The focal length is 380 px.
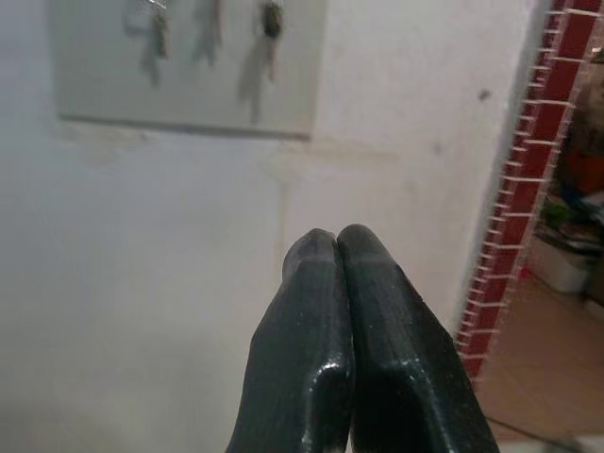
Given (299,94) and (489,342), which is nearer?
(299,94)

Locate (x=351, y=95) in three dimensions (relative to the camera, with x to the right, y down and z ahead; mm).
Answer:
(64, -161, 482)

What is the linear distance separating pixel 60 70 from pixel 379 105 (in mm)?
383

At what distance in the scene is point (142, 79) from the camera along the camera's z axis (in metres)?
0.447

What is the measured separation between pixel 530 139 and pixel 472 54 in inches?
5.63

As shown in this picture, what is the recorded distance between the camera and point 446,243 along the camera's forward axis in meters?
0.584

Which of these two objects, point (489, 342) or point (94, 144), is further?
point (489, 342)

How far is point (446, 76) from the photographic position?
1.609ft

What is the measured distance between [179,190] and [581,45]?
1.768 ft

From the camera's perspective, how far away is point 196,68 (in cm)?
44.5

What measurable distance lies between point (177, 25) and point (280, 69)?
123 mm

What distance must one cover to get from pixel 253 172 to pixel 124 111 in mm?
171

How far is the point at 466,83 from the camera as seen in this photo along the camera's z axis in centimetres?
49.6

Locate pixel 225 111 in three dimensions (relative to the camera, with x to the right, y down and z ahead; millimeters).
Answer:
(-93, -137, 469)

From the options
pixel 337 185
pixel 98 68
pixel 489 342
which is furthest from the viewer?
pixel 489 342

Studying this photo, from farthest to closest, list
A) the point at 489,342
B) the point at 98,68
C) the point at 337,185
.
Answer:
the point at 489,342 > the point at 337,185 > the point at 98,68

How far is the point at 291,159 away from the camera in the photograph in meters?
0.504

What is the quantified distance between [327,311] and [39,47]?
0.519 metres

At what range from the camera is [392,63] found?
0.475m

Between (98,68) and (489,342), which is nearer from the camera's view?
(98,68)

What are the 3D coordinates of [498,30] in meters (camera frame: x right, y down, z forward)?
(0.248, -0.241, 0.476)

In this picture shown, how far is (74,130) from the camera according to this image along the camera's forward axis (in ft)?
1.535

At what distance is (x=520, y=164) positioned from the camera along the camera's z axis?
53.3 centimetres
